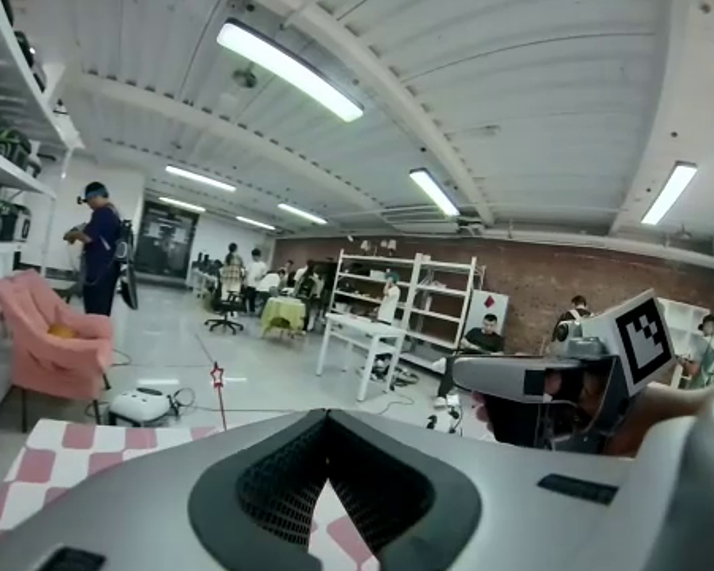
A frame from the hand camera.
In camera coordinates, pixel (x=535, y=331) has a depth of 324 centimetres.
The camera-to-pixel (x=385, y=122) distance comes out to 226 centimetres.
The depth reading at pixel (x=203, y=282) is 481 centimetres.
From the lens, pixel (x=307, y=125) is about 250 centimetres away.
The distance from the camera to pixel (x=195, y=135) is 273 centimetres.
